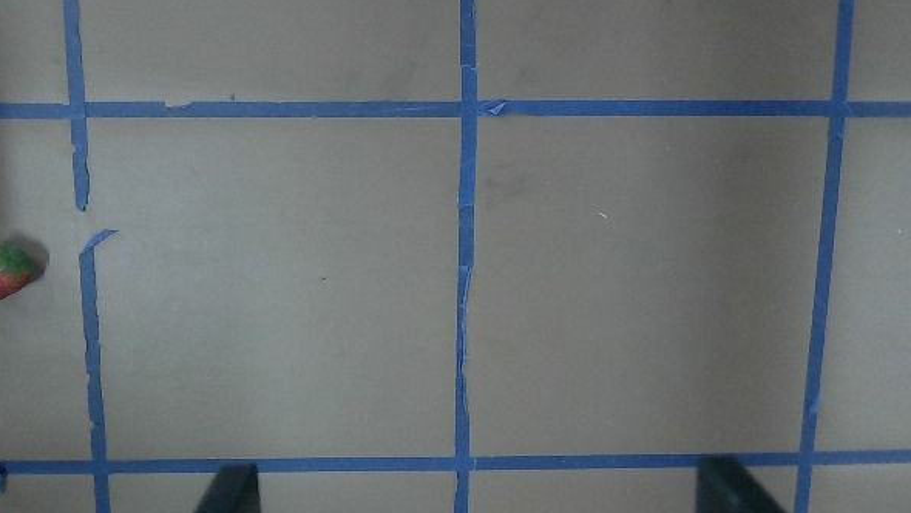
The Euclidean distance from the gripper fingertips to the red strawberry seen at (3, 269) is fifteen inches.
